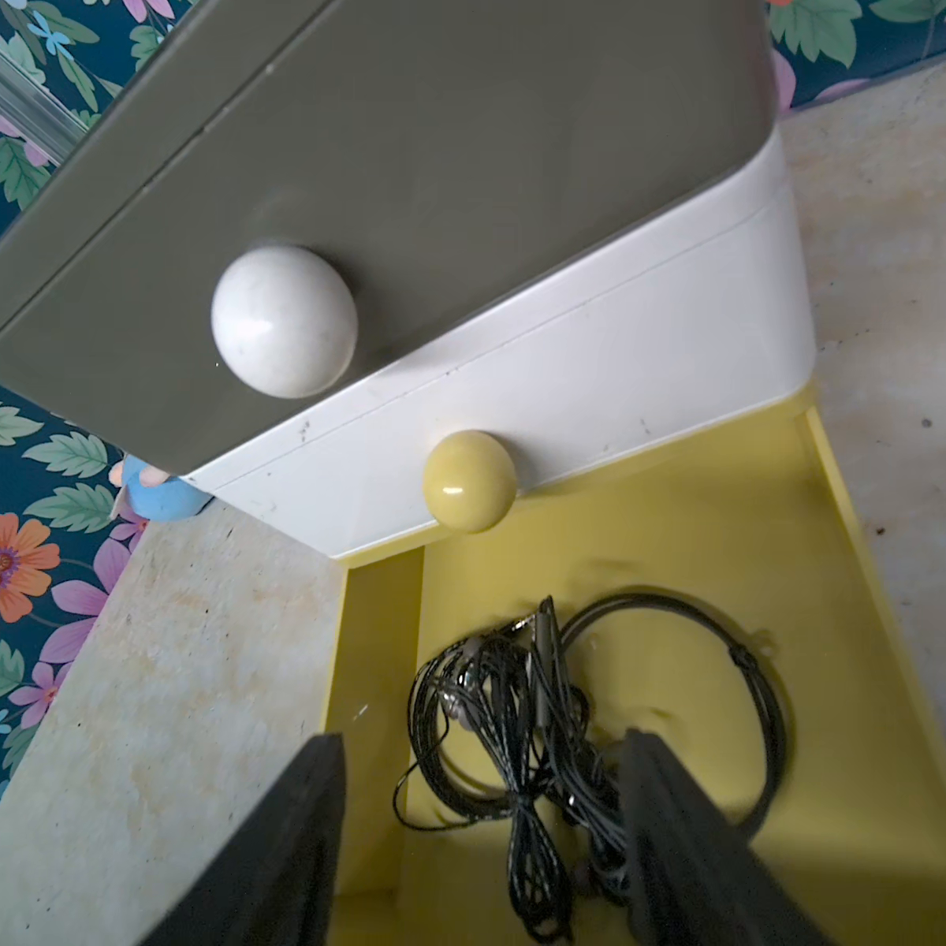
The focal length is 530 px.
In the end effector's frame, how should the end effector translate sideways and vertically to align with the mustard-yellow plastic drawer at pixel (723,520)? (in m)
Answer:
Right: 0.101 m, down: 0.027 m.
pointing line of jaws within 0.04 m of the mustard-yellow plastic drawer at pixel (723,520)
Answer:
No.
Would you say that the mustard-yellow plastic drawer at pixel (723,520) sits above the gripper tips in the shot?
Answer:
Yes.
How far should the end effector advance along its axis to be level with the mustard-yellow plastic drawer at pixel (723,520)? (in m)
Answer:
0.119 m.
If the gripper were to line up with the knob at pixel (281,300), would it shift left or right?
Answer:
Left.
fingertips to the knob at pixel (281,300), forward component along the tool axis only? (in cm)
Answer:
4.1 cm.
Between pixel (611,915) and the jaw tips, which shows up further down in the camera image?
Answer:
Pixel (611,915).
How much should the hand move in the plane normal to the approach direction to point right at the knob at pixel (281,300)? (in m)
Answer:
Left: 0.037 m, up: 0.068 m.
